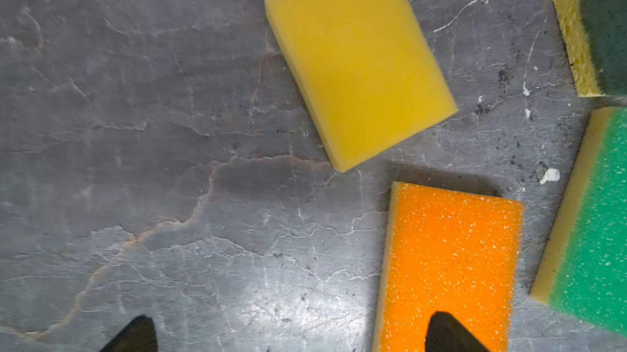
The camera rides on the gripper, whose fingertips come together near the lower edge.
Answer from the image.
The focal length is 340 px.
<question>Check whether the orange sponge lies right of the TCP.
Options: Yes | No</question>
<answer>Yes</answer>
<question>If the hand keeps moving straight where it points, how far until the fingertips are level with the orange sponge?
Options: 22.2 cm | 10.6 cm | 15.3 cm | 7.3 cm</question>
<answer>7.3 cm</answer>
